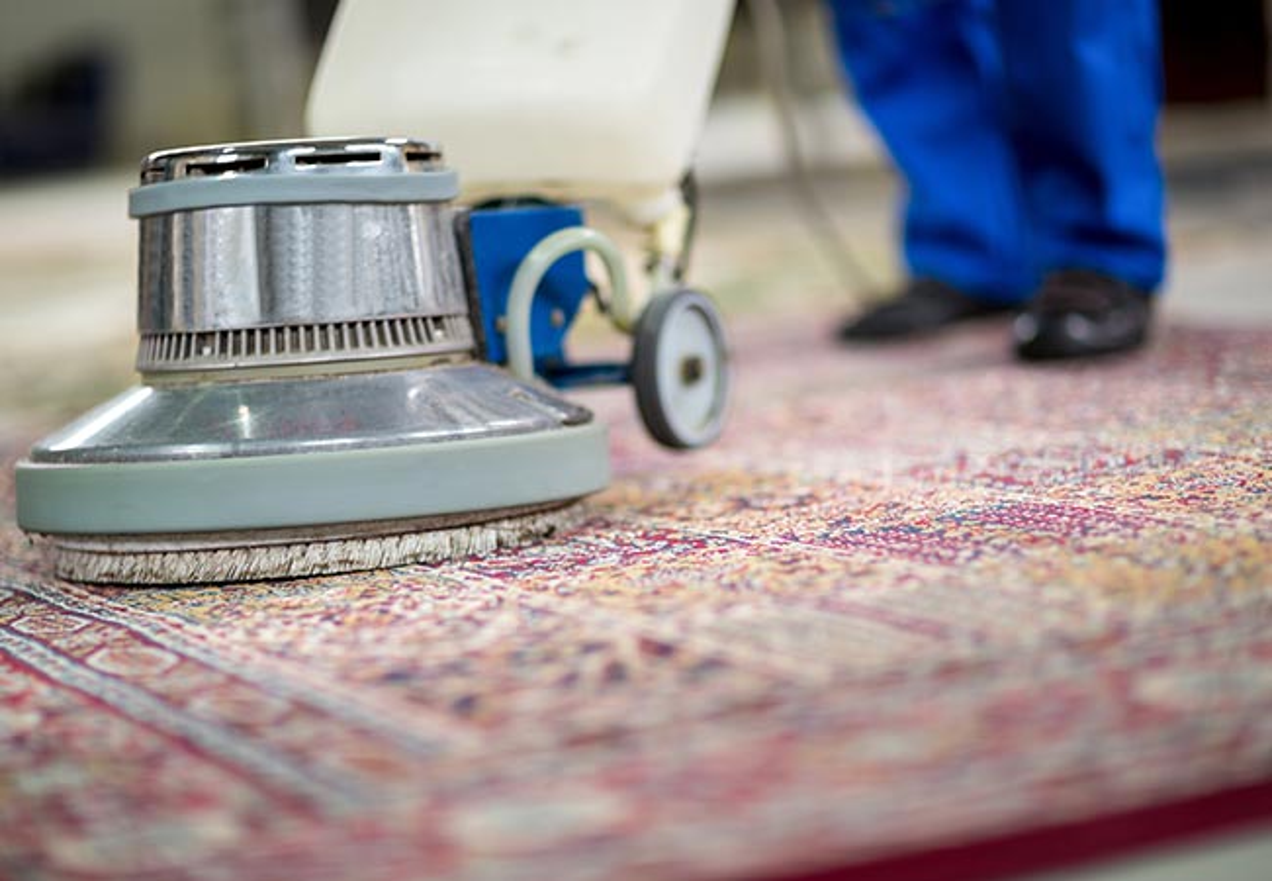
(1) What's the range from the camera to the surface at x=991, y=165? Tell me briefly.
Solution: About 3.34 m.
(2) Camera distance of the black shoe seen at x=918, y=314? Tell me briefly.
Solution: About 3.28 m.
(3) Range to the rubber wheel seen at x=681, y=369? Tell me briefly.
Solution: 2.24 m or so.
(4) Distance of the surface at x=642, y=173 relative to the surface at x=554, y=59? Tell me briefly.
Solution: ~0.12 m
(5) How far into the scene is the surface at x=642, y=173, counting from the camera? Tell me briefly.
Solution: 2.22 m or so.
(6) The surface at x=554, y=59: less than 1.3 m from camera? Answer yes or no.
Solution: No.
(7) Judge whether the surface at x=382, y=245 lies more than 0.8 m away from the camera. Answer yes or no.
Solution: Yes.
